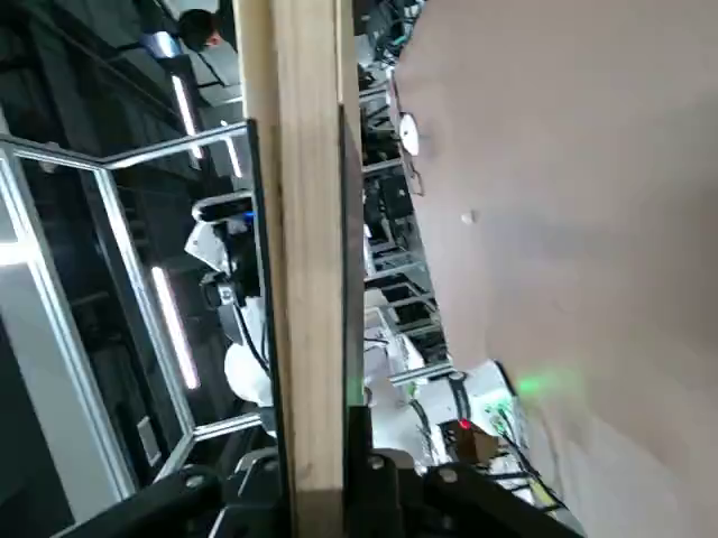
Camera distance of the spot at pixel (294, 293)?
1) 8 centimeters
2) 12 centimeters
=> 1) 8 centimeters
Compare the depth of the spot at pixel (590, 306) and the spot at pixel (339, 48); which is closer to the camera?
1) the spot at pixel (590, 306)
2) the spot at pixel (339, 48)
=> 2) the spot at pixel (339, 48)
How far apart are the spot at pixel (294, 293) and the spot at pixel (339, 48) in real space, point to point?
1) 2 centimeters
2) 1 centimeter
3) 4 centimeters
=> 3) 4 centimeters
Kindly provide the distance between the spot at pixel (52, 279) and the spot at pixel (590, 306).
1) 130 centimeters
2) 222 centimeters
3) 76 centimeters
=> 1) 130 centimeters
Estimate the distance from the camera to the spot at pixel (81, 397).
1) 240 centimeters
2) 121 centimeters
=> 2) 121 centimeters
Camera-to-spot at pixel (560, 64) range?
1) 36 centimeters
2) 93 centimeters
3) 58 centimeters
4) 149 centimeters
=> 3) 58 centimeters
